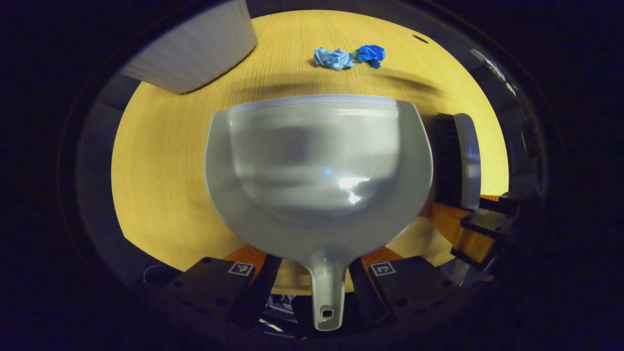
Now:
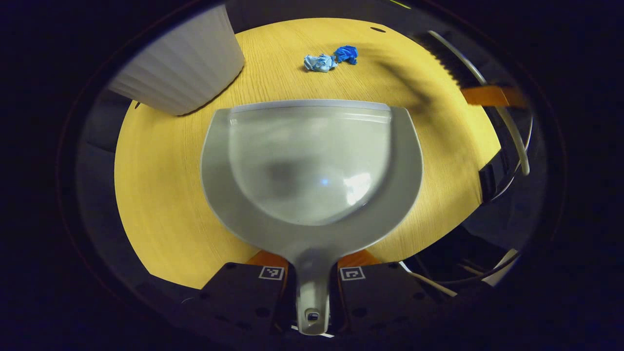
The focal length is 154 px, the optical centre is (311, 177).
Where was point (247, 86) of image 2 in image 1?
[246, 72]
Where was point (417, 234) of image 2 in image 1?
hidden
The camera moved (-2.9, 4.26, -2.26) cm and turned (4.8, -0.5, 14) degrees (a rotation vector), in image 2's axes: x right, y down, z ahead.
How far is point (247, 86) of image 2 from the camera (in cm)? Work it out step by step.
Same point in image 1: (246, 72)
Lens distortion: too large to triangulate
Depth by eye: about 22.0 cm
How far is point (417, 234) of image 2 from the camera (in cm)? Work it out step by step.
Same point in image 1: hidden, so can't triangulate
Depth by eye: about 19.3 cm
